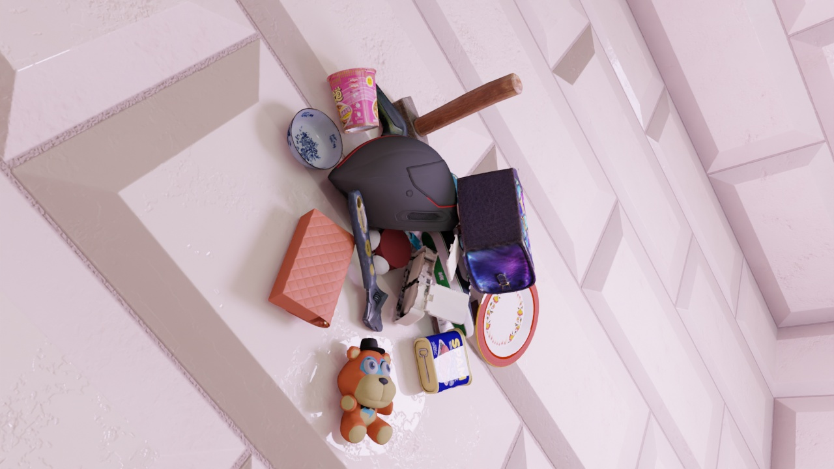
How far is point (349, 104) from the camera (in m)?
1.113
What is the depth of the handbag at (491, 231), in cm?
118.1
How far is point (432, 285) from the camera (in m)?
1.063
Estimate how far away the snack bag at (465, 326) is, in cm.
128.5
